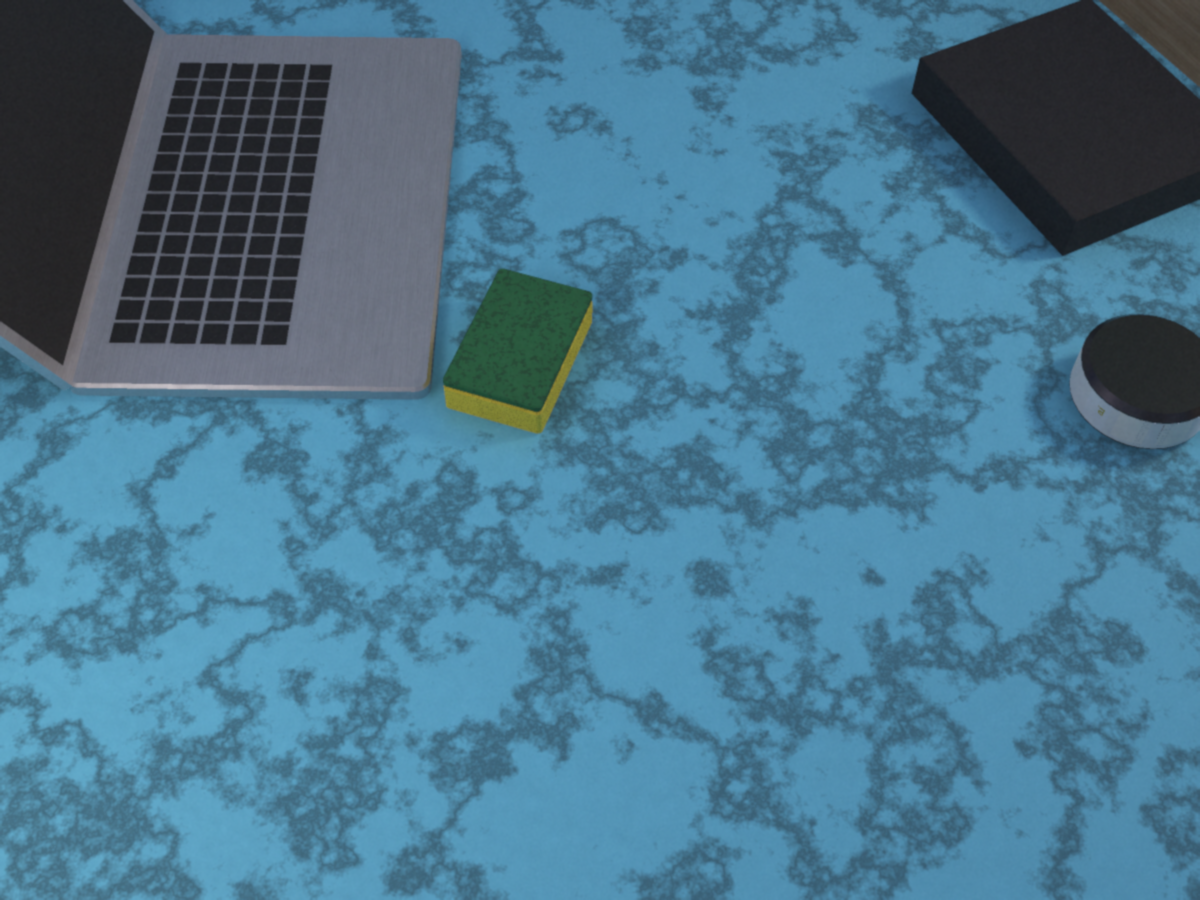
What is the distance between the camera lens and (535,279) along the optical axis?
0.949 meters

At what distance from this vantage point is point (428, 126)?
105.4cm

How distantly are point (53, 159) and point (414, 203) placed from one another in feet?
0.763

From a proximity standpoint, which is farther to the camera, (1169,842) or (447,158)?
(447,158)

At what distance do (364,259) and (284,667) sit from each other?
29.2 cm

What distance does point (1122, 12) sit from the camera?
141.1cm

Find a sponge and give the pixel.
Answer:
(518, 350)

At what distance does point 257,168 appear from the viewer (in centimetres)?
102.6

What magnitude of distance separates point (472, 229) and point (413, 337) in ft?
0.362

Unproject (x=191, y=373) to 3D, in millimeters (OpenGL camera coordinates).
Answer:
(-253, 47, -924)

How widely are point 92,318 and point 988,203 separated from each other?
604mm

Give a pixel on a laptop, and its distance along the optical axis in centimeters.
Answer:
(220,206), 100.5 centimeters

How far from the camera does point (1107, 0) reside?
4.665 feet

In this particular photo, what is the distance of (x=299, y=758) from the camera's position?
0.791 metres

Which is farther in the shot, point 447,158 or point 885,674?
point 447,158

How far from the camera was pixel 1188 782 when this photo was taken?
0.789m

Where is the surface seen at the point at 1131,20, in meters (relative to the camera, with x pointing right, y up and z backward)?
(0.500, 0.404, -1.404)

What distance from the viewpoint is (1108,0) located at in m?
1.421

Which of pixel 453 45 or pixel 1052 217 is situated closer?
pixel 1052 217
